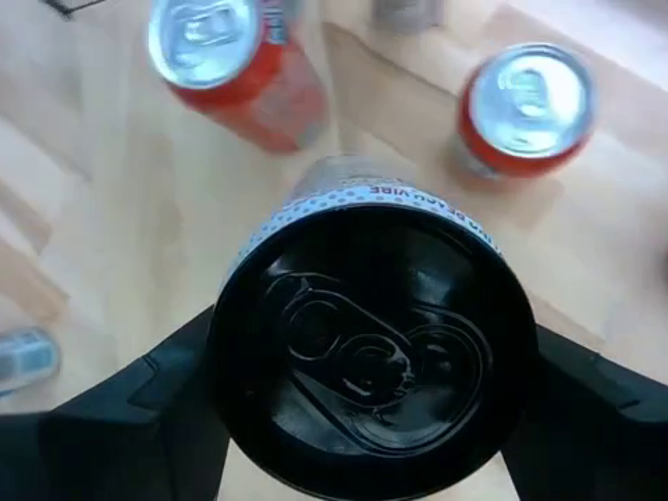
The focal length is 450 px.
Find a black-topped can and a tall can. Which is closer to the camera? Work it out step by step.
Black-topped can: at (372, 352), depth: about 7.7 cm
Tall can: at (526, 112), depth: about 21.0 cm
Compare the depths: 7.7 < 21.0
Answer: black-topped can
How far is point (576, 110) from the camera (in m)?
0.205
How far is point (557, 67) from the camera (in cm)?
20.7
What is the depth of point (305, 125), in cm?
28.1
